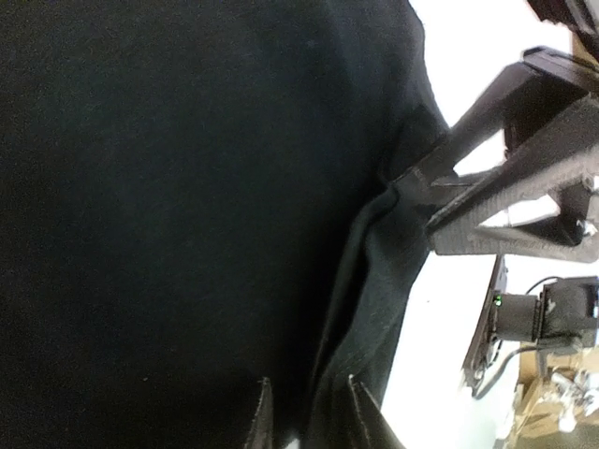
Guess how far pixel (469, 196) is from the lens. Give it in millimeters. Tell me briefly.
Answer:
The range from the camera to pixel (469, 196) is 98 mm.
Range to pixel (555, 127) (millimeters)? Tell me briefly.
Answer:
Pixel (555, 127) sits 77 mm from the camera.
So how far away from us is pixel (190, 412) in this picture (millimeters)? Tell me briefly.
Answer:
Pixel (190, 412) has a depth from the camera of 89 mm.
what depth is pixel (550, 308) at
Give it in millimeters. Tell me briefly.
Answer:
The z-distance from the camera to pixel (550, 308) is 277 mm.
